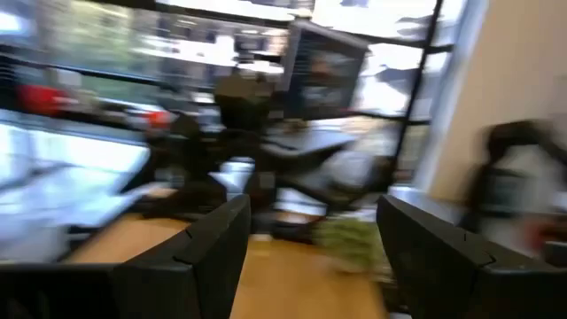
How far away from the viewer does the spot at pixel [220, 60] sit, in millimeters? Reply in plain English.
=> The depth of the spot at pixel [220, 60] is 2525 millimeters.
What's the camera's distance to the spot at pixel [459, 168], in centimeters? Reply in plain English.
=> Looking through the camera, the spot at pixel [459, 168] is about 186.4 centimeters away.
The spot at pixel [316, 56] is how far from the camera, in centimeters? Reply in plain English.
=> In camera coordinates, the spot at pixel [316, 56] has a depth of 68.4 centimeters.
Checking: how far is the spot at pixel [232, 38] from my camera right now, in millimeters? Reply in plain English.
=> The spot at pixel [232, 38] sits 2468 millimeters from the camera.
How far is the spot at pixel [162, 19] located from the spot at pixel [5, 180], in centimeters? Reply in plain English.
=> The distance from the spot at pixel [162, 19] to the spot at pixel [5, 180] is 178.9 centimeters.
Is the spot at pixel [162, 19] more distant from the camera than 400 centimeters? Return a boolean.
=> False
